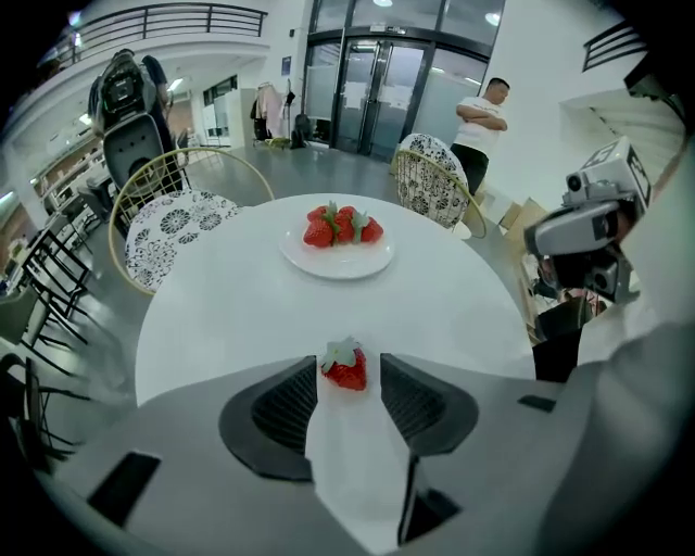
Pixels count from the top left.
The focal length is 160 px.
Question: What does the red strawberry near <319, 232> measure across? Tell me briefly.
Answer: Just about 3.2 centimetres.

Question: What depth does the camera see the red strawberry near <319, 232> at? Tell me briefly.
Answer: Roughly 18.4 centimetres.

